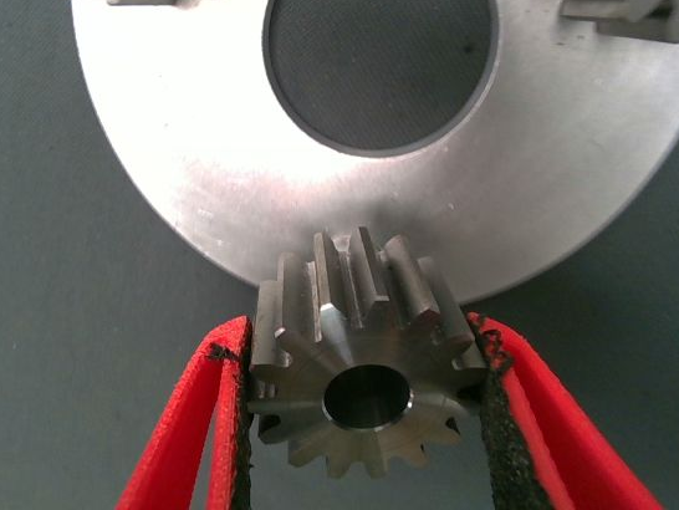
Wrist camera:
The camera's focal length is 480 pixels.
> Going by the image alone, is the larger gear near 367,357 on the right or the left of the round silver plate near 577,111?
left
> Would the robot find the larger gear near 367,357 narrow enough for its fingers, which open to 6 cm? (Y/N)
Y
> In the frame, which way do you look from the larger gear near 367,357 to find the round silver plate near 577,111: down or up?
up
